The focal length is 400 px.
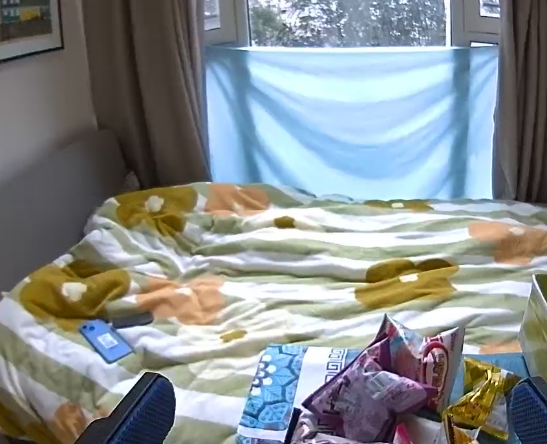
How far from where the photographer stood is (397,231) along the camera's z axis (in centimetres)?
117.5

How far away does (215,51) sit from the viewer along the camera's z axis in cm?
157.4

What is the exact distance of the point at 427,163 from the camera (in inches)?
62.23

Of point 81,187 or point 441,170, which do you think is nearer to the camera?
point 81,187

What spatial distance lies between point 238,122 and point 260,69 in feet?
0.817

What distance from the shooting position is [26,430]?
0.714m

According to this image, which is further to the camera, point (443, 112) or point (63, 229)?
point (443, 112)

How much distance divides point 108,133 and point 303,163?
855mm

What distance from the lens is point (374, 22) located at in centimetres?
142.9

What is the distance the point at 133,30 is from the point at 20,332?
1.151m

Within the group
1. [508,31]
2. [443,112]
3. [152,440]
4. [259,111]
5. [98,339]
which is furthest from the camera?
[259,111]

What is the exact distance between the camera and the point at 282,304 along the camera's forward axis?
0.978m

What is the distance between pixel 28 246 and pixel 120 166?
0.635m

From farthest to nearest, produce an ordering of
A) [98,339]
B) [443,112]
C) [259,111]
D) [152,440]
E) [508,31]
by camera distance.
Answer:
[259,111], [443,112], [508,31], [98,339], [152,440]

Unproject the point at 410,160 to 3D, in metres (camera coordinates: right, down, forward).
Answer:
(0.564, -0.267, 1.592)

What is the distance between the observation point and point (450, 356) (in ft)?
1.434

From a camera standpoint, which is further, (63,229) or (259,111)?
(259,111)

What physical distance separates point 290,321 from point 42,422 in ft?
2.142

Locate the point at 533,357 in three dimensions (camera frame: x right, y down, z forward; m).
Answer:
(0.346, 0.180, 0.431)

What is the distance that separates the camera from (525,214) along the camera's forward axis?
1.213m

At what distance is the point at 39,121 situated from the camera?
1248mm

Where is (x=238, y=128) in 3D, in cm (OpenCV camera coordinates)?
(-15.7, -40.6, 170.1)

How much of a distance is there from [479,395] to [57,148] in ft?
5.021
